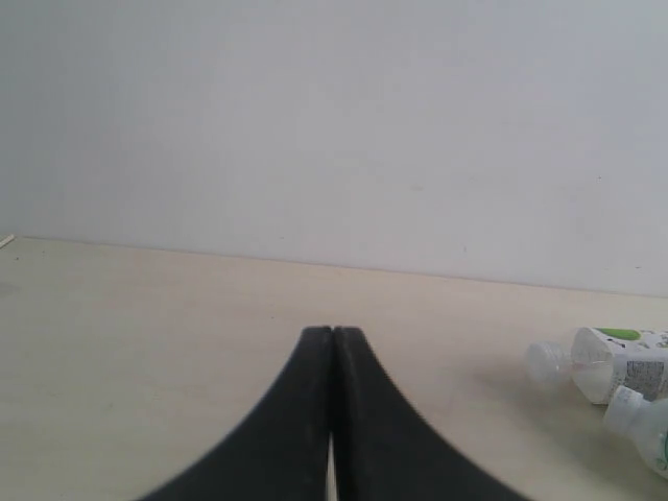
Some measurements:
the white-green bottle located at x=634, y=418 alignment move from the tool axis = right by 24.0 centimetres, then down by 21.7 centimetres
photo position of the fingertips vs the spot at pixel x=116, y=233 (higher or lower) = lower
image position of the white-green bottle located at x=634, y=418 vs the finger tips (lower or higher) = lower
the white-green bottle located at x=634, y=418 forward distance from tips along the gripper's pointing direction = 23.5 centimetres
